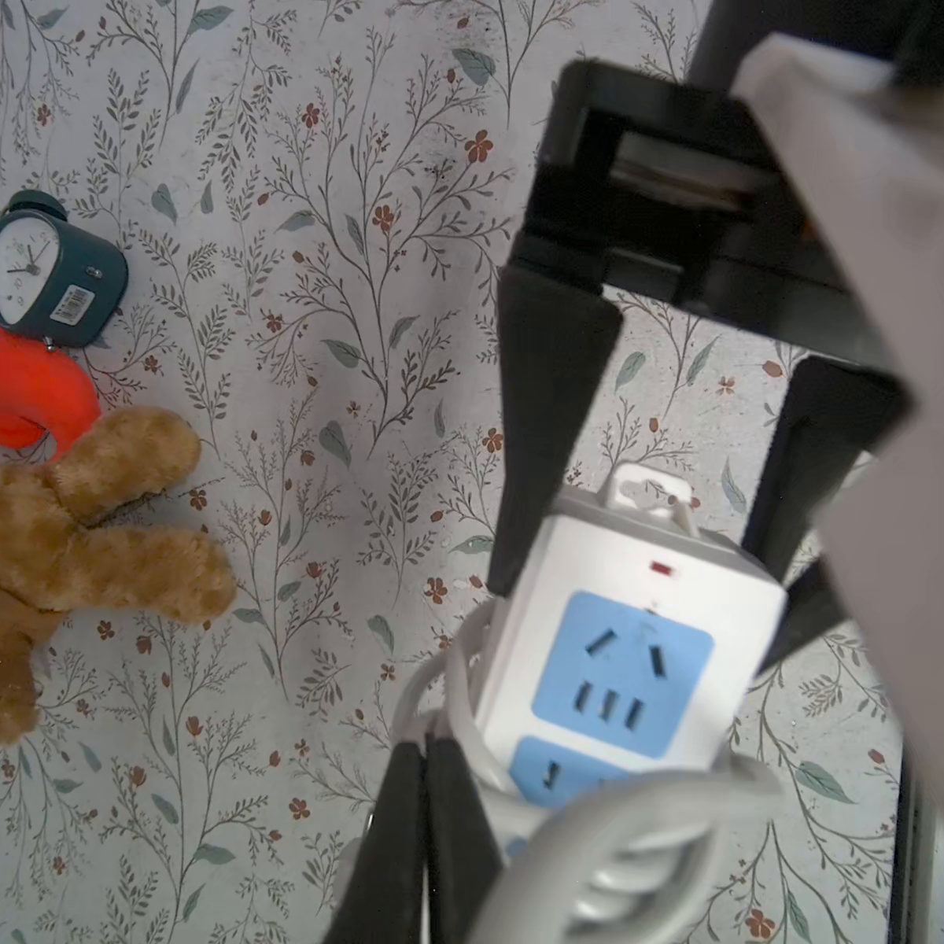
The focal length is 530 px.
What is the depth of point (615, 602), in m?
0.120
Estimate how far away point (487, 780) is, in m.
0.125
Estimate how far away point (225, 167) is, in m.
0.391
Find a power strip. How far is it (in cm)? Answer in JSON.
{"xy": [632, 631], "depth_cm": 12.1}
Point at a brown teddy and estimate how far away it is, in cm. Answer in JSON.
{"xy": [8, 558], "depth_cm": 33.8}
